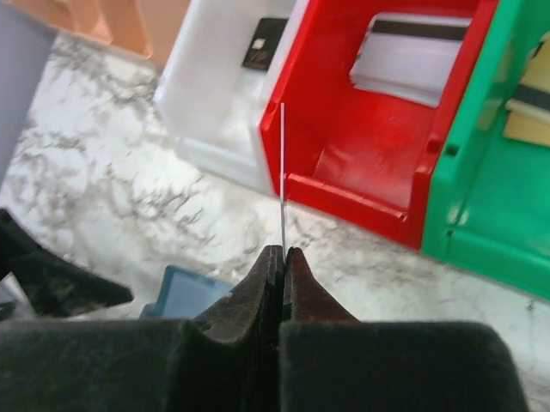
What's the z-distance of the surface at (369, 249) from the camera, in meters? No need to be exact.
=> 0.28 meters
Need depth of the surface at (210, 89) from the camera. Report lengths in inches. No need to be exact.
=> 14 inches
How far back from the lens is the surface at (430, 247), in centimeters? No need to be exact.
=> 22 centimeters
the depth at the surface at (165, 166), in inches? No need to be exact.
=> 17 inches
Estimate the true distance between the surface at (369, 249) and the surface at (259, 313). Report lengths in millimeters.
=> 214 millimeters
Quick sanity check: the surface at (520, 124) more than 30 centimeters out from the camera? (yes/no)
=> no
